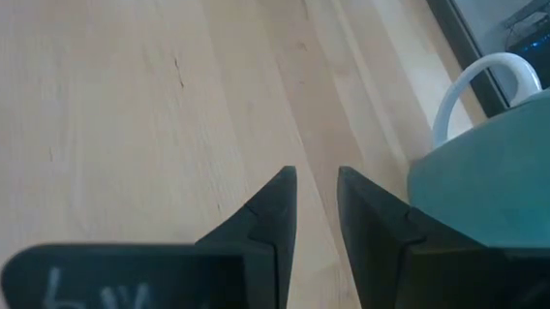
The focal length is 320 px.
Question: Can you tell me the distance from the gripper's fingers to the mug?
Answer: roughly 13.7 centimetres

